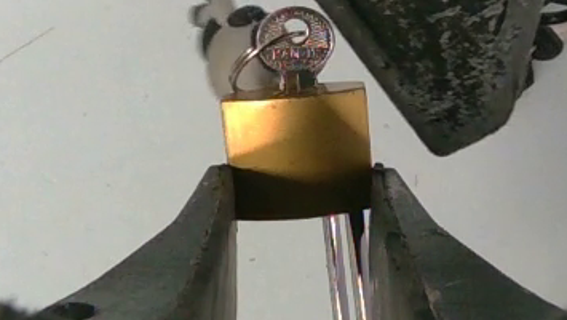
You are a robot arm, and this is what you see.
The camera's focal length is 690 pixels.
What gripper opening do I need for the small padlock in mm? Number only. 29
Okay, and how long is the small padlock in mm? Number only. 43
